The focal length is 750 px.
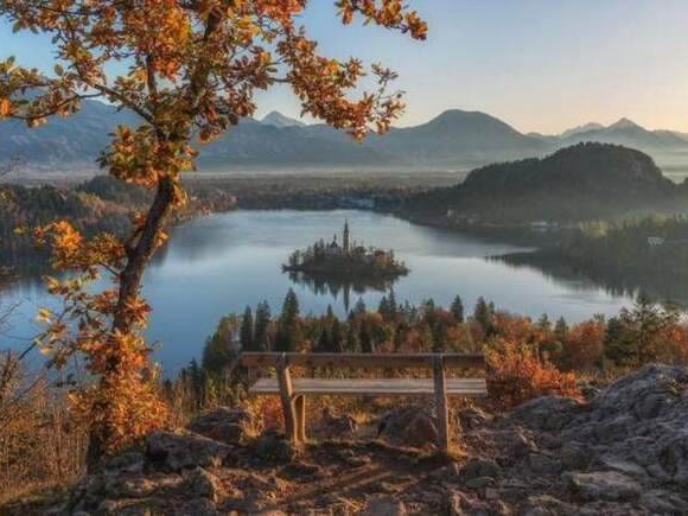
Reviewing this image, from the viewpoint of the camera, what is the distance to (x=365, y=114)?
609 centimetres

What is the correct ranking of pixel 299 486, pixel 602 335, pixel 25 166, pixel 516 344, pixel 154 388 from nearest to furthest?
pixel 299 486 < pixel 154 388 < pixel 25 166 < pixel 516 344 < pixel 602 335

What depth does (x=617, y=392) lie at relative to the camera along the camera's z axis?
7282 mm

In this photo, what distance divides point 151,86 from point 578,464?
14.3 ft

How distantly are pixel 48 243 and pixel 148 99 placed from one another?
2127 millimetres

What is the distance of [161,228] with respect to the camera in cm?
629

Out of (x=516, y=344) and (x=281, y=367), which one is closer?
(x=281, y=367)

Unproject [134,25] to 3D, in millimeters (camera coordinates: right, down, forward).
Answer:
(-1383, -1536, 4943)

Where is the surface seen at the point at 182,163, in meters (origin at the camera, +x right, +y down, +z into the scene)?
(-1.01, -0.59, 4.66)

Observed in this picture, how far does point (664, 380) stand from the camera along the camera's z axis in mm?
7124

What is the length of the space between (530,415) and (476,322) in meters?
60.5

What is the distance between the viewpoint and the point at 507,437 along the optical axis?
262 inches

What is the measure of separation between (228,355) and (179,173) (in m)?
54.9

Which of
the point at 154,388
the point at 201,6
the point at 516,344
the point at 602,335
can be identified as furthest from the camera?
the point at 602,335

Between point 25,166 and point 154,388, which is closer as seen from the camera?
point 154,388

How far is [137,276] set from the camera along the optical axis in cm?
612

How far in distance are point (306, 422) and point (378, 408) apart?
2.17 meters

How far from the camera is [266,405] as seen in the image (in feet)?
28.8

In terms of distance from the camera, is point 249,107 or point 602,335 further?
point 602,335

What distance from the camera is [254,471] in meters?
5.97

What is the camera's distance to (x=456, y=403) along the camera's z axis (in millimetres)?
8905

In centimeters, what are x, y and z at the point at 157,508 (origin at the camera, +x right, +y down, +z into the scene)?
(-130, 174, 519)

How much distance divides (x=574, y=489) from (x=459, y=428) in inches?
78.9
